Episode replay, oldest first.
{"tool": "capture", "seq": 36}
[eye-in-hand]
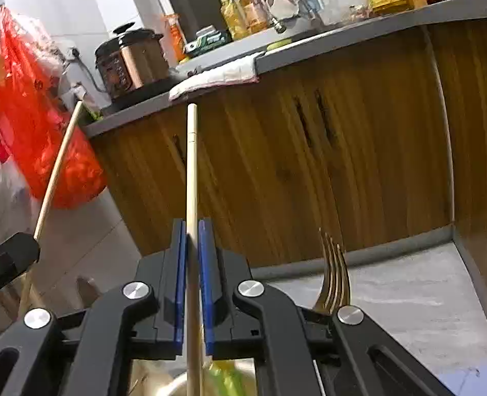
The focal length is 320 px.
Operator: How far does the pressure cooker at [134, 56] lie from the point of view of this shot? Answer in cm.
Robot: 100.8
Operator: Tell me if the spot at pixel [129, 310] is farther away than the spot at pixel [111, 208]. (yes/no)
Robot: No
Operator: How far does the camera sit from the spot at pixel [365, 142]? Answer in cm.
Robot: 87.0
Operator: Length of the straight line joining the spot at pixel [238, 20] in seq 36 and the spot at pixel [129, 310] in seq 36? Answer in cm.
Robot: 147.1
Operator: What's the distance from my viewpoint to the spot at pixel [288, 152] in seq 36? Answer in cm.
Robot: 93.5
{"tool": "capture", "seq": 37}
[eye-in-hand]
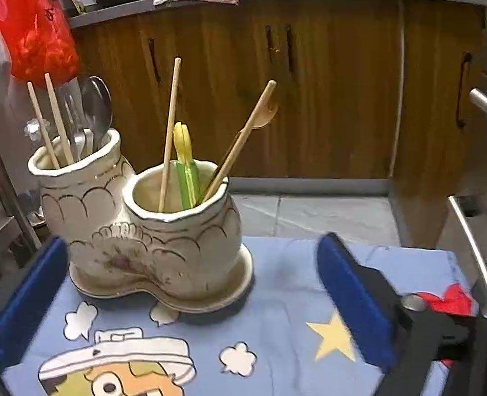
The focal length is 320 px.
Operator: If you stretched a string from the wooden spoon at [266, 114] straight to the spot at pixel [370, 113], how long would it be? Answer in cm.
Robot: 89.3
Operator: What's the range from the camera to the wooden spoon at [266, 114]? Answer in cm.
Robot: 22.1
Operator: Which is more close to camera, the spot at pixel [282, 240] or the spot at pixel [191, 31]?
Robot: spot at pixel [282, 240]
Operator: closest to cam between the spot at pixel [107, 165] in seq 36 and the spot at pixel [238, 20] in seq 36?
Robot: spot at pixel [107, 165] in seq 36
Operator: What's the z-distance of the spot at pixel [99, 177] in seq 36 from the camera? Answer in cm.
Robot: 89.0
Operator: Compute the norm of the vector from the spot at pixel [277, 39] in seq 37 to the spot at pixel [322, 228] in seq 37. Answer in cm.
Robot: 65.2
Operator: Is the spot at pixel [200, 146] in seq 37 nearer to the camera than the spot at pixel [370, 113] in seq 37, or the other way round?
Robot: spot at pixel [370, 113] in seq 37
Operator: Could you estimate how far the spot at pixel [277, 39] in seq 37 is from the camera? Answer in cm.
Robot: 88.6
